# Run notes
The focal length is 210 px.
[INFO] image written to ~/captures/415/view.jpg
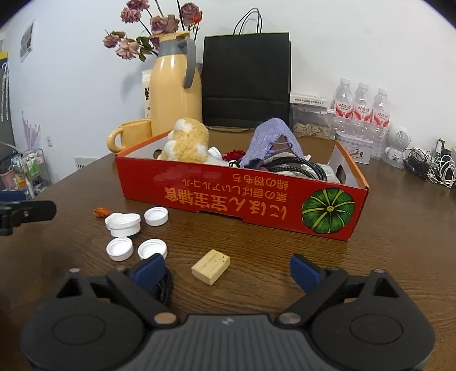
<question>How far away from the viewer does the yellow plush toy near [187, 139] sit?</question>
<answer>~25.6 centimeters</answer>
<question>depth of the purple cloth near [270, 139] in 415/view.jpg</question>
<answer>~22.1 centimeters</answer>
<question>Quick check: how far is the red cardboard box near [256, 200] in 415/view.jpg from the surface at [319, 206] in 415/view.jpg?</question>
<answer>~6.9 centimeters</answer>
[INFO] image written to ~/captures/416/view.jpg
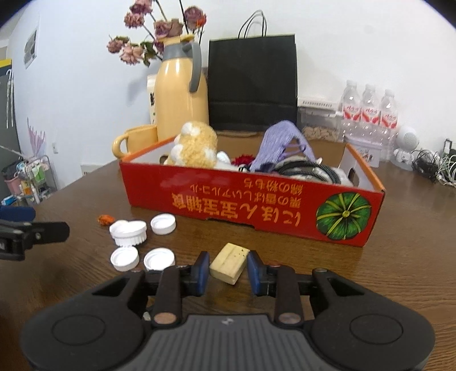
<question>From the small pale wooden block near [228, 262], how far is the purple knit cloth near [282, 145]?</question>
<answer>~13.2 centimeters</answer>
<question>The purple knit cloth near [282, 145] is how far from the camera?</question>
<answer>~20.7 centimeters</answer>
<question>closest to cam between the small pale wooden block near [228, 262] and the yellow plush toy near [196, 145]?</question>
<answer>the small pale wooden block</answer>
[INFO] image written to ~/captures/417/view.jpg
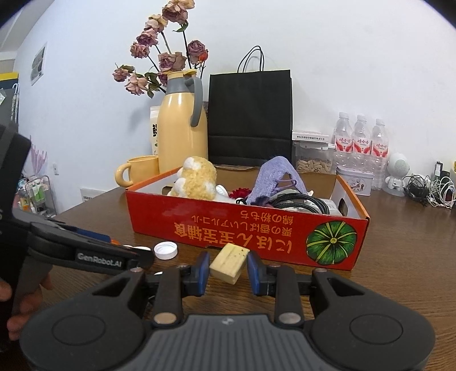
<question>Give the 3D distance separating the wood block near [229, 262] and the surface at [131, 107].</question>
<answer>~94.4 centimeters</answer>
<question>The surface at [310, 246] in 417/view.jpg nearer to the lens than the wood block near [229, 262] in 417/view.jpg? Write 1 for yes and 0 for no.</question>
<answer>0</answer>
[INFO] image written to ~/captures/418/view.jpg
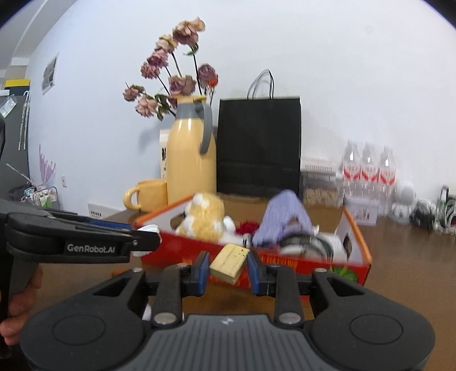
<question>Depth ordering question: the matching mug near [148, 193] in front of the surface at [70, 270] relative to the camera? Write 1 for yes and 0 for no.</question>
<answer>0</answer>
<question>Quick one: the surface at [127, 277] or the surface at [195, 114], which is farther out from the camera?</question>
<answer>the surface at [195, 114]</answer>
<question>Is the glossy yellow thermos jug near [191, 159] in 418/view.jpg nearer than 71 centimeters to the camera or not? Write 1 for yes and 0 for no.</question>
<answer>1</answer>
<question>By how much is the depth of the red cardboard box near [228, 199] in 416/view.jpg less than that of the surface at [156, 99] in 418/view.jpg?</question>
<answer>40.0 centimeters</answer>
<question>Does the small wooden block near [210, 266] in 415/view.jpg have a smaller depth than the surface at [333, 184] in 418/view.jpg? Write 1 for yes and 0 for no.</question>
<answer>1</answer>
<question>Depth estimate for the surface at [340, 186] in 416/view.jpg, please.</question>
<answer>~18.1 centimeters</answer>
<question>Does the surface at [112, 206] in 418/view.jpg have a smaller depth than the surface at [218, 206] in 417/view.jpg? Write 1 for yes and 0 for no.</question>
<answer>0</answer>
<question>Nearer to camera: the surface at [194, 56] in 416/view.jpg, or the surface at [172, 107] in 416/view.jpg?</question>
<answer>the surface at [194, 56] in 416/view.jpg</answer>
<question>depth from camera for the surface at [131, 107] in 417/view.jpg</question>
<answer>~81.8 centimeters</answer>
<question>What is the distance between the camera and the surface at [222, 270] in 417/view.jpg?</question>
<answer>~13.5 centimeters</answer>
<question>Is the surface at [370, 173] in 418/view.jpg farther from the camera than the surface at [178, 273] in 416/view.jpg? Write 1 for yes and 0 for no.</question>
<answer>1</answer>
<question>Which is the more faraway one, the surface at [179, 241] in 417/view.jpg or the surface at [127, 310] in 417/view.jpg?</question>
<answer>the surface at [179, 241] in 417/view.jpg</answer>
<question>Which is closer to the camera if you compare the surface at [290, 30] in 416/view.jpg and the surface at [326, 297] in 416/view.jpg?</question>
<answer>the surface at [326, 297] in 416/view.jpg</answer>
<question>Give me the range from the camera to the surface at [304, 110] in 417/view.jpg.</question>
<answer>~60.6 centimeters</answer>
